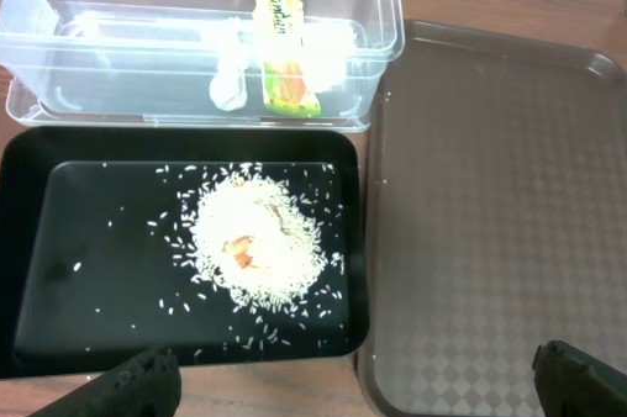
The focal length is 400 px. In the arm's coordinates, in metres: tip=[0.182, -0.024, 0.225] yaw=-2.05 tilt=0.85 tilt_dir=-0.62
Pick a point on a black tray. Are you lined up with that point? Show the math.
Black tray: pixel (57, 320)
Going straight down, the gripper lands at: (305, 376)
Offset right in the picture ≈ -0.188 m
Offset up in the picture ≈ 0.036 m
Picture right, in the arm's axes = (cos(yaw), sin(yaw)) = (cos(-2.05), sin(-2.05)) = (-0.461, -0.887)
Picture up, in the arm's axes = (-sin(yaw), cos(yaw)) = (0.887, -0.461)
Move = offset right × picture right + offset up × picture up = -0.188 × (-0.461, -0.887) + 0.036 × (0.887, -0.461) = (0.119, 0.150) m
Target = tip + move = (0.182, -0.024) + (0.119, 0.150) = (0.301, 0.126) m
Length of the move = √(0.119² + 0.150²) = 0.191 m
Lined up (within 0.02 m)? 0.191 ≥ 0.02, so no
